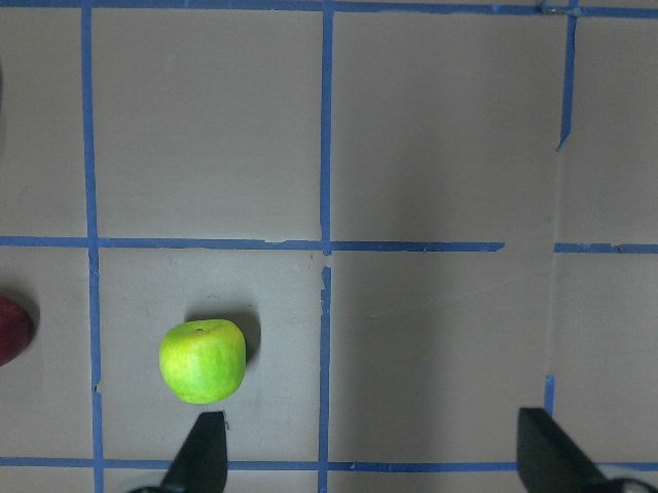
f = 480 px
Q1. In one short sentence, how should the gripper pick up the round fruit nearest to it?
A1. Close the fingers gently around its sides so the skin doesn't bruise.

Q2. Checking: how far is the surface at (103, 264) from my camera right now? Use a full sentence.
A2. Looking through the camera, the surface at (103, 264) is about 49.0 centimetres away.

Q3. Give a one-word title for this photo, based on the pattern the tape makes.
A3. Grid

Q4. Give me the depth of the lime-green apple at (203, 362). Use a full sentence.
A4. The image puts the lime-green apple at (203, 362) at a depth of 43.4 centimetres.

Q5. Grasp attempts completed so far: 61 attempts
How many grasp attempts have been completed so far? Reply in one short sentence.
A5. So far, 61 grasp attempts have been completed.

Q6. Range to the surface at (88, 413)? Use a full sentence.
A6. In camera coordinates, the surface at (88, 413) has a depth of 50.6 centimetres.

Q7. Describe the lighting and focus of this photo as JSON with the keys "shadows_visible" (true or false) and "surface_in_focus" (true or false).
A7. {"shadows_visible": true, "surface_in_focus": true}

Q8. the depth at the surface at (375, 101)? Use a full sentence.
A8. The range from the camera to the surface at (375, 101) is 47.7 centimetres.

